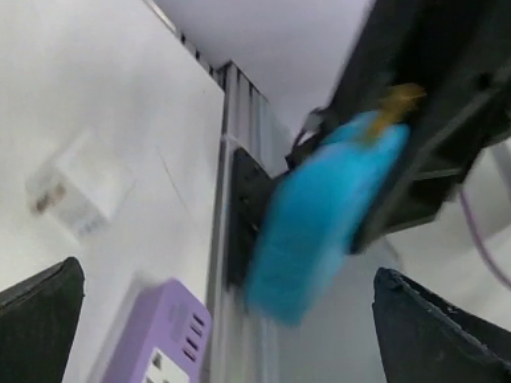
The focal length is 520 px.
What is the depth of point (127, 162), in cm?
43.5
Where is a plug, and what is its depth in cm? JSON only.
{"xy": [321, 220], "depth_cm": 12.6}
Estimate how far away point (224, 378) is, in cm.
40.9
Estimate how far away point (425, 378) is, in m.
0.10
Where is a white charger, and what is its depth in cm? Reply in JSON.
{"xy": [78, 192], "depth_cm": 32.6}
